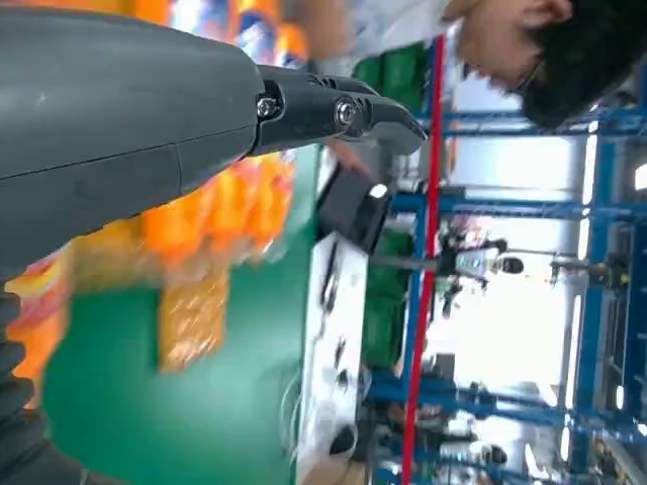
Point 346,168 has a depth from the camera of 1.005 meters.
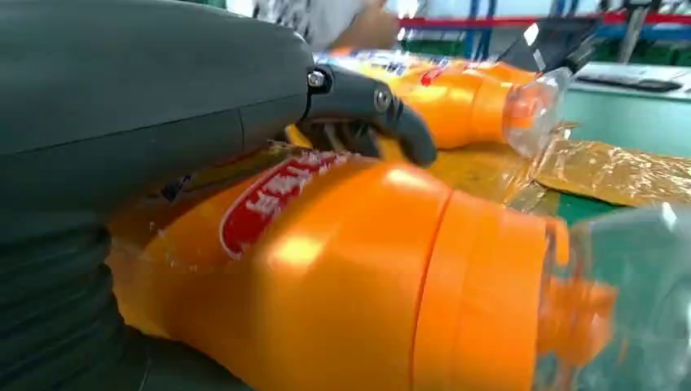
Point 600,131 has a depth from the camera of 0.423 meters.
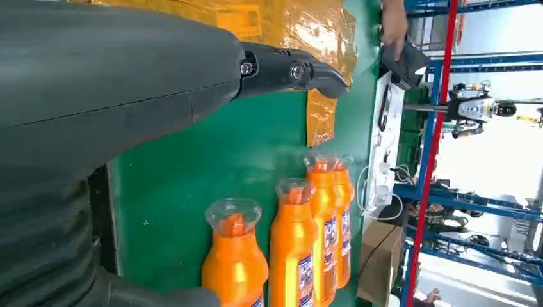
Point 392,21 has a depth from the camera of 0.771 meters.
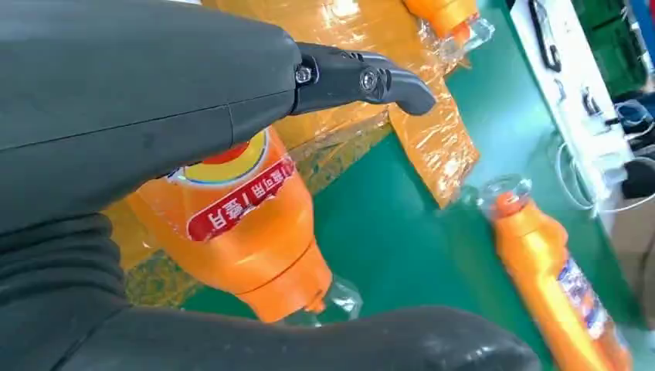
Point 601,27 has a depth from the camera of 1.707 meters.
